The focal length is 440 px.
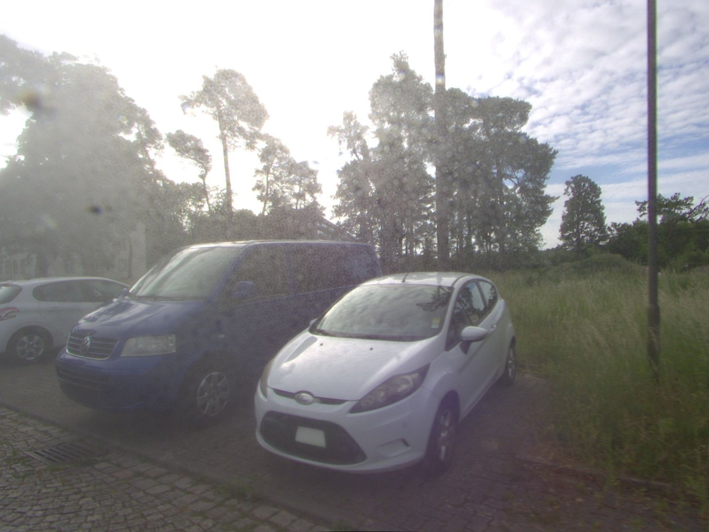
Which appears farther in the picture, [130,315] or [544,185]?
[544,185]

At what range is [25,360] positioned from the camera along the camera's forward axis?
7749 mm

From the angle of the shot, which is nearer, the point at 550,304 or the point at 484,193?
the point at 550,304

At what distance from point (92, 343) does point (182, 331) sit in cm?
92

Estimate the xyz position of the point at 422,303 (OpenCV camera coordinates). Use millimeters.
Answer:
(939, 490, 5954)

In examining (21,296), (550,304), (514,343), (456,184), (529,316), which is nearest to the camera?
(514,343)

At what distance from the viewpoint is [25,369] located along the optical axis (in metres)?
7.39

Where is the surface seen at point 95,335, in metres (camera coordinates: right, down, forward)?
(-2.56, 0.66, 4.35)

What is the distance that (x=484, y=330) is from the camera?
436 cm

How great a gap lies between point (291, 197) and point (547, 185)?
38.4 metres

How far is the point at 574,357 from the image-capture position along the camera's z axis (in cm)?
596

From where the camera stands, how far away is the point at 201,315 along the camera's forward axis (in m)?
4.42

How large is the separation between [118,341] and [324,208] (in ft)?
192

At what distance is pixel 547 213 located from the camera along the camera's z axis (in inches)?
1689

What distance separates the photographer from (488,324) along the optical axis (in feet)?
15.0

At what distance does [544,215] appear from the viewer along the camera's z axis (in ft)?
142

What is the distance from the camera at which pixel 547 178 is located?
45.1m

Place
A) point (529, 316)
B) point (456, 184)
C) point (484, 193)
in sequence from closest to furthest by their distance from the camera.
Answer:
point (529, 316), point (484, 193), point (456, 184)

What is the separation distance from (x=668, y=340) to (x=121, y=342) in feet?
17.5

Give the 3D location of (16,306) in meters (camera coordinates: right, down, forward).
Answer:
(-5.91, 0.69, 7.73)

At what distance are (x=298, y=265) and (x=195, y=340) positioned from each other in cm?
184

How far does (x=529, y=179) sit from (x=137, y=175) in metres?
37.2
